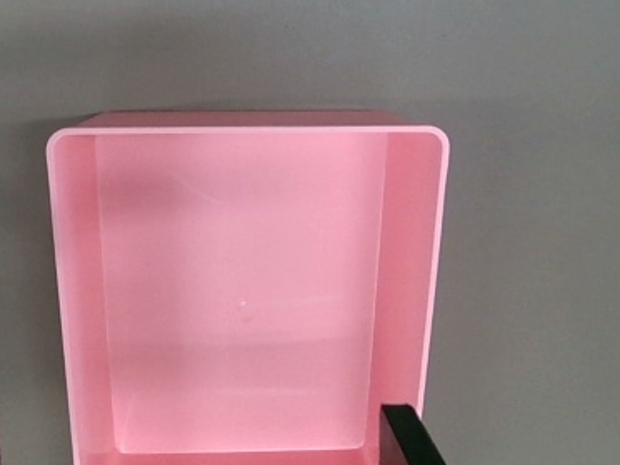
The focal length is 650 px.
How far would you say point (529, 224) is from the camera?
53.2cm

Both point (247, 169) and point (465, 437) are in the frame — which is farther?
point (465, 437)

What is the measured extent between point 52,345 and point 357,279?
9.98 inches

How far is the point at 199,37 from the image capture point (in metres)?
0.442

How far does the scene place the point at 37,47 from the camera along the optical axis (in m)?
0.428

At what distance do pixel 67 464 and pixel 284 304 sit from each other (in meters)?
0.241

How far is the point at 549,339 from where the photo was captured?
1.883ft

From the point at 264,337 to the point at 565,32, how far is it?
326 mm

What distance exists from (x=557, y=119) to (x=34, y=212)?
402mm

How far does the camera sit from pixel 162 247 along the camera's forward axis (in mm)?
497

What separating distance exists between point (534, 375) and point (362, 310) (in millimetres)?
165

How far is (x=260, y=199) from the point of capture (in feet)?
1.617

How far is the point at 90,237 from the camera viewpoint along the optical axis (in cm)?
46.0

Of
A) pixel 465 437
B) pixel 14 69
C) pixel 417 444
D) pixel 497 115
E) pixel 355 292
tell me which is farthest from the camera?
pixel 465 437

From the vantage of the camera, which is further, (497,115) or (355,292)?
(355,292)

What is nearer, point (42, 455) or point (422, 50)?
point (422, 50)

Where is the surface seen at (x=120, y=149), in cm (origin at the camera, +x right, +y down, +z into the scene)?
(-14.0, -6.2, 46.3)

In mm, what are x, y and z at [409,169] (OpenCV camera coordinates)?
(66, -44, 449)

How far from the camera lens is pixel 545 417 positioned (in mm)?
603

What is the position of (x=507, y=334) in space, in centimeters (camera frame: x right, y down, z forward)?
(16.2, 8.3, 56.6)

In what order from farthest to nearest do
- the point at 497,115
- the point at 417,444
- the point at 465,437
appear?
the point at 465,437
the point at 497,115
the point at 417,444

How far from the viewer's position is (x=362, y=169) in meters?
0.496

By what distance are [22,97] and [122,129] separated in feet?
0.403
